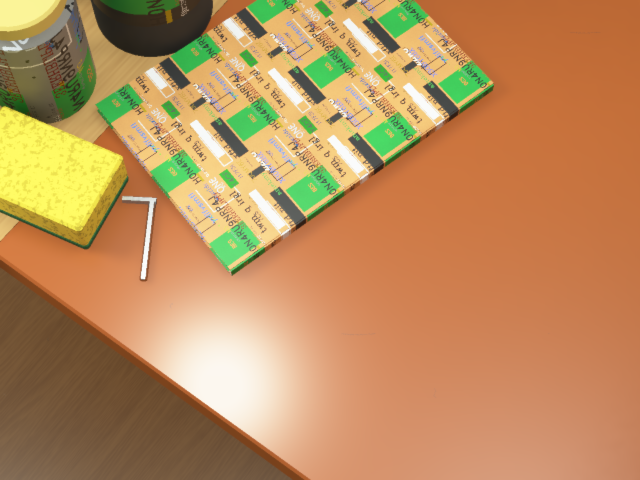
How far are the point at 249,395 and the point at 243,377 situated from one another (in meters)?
0.013

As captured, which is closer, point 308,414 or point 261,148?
point 308,414

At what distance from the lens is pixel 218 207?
0.857 meters

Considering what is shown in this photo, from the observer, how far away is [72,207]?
2.719ft

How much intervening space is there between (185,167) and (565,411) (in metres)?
0.305

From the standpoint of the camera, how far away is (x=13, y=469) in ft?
5.592

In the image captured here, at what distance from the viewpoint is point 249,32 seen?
0.914 m

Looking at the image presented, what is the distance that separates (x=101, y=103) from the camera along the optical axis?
88.8cm

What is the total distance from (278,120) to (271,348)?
16.6 centimetres

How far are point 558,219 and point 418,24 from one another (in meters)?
0.178

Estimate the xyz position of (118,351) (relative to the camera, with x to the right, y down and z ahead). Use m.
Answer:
(-0.137, 0.076, 0.849)

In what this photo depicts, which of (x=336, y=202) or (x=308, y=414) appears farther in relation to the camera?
(x=336, y=202)

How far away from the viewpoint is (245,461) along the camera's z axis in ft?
5.621

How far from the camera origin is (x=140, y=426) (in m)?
1.731

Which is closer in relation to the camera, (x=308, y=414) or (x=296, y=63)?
(x=308, y=414)

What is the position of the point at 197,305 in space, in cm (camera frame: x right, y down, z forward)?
(-8.2, 4.4, 84.0)

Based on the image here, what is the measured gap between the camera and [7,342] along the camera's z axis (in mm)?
1776
